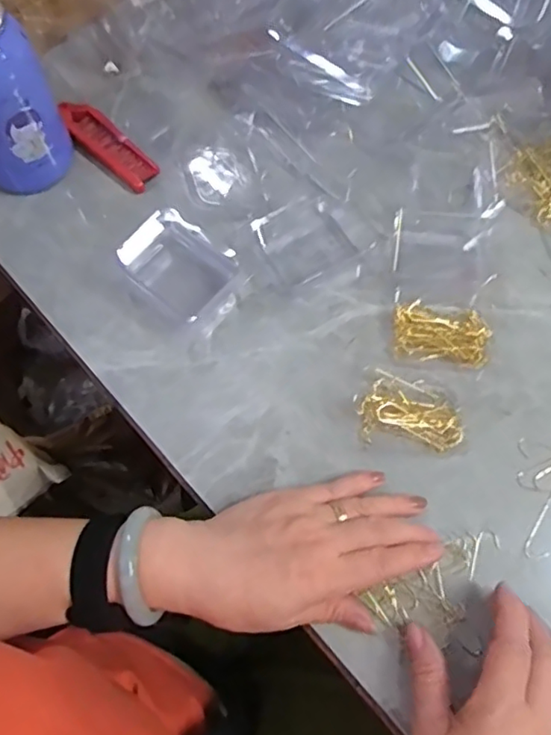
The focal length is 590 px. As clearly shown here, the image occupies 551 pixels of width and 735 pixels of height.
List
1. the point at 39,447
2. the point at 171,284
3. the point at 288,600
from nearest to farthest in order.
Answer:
the point at 288,600, the point at 171,284, the point at 39,447

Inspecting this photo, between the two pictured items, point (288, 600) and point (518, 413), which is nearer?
point (288, 600)

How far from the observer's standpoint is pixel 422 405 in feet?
1.36

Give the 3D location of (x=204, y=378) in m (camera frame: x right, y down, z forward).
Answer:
(-0.052, 0.008, 0.430)

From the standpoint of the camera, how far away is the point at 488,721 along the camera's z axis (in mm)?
300

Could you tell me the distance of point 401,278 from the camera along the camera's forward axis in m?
0.46

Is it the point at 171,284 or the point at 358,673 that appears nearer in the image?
the point at 358,673

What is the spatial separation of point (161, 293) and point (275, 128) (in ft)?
0.57

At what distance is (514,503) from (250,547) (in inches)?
7.32

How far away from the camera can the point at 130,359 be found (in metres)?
0.43

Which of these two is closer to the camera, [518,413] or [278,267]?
[518,413]

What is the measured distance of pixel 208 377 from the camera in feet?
1.41

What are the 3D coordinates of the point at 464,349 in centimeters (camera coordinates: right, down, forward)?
(13.8, -1.3, 42.9)

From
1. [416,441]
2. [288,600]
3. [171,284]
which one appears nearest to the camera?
[288,600]

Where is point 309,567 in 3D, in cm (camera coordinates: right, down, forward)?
(2.0, 11.6, 34.1)

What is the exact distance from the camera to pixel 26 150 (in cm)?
44.1

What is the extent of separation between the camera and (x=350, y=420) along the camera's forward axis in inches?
16.40

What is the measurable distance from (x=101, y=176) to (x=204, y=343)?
17.8 centimetres

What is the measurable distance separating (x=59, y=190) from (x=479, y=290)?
35.3cm

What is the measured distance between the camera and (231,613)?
336 mm

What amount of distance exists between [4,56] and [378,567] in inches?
15.89

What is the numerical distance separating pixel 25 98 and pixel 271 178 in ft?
0.63

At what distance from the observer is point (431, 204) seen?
0.49 metres
